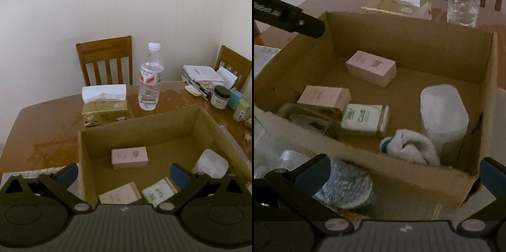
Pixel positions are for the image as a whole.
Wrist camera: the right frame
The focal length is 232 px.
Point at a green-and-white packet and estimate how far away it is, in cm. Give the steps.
Pixel: (366, 117)
Opposite edges: (342, 117), (388, 120)
Size in the image = sqrt((388 - 342)**2 + (120 - 117)**2) = 46 px
Actual size ~ 6.5 cm
Distance = focal length * actual size / size in the image = 232 * 6.5 / 46 = 32.8 cm
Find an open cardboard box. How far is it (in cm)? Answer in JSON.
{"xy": [407, 24], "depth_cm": 33.5}
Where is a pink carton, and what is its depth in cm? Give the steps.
Pixel: (371, 67)
Opposite edges: (347, 60), (395, 76)
Size in the image = sqrt((395 - 347)**2 + (76 - 60)**2) = 51 px
Actual size ~ 8.7 cm
Distance = focal length * actual size / size in the image = 232 * 8.7 / 51 = 39.6 cm
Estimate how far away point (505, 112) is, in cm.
33.6
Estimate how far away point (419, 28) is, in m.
0.333
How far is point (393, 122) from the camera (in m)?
0.334
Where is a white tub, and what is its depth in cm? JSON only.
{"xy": [443, 114], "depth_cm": 23.9}
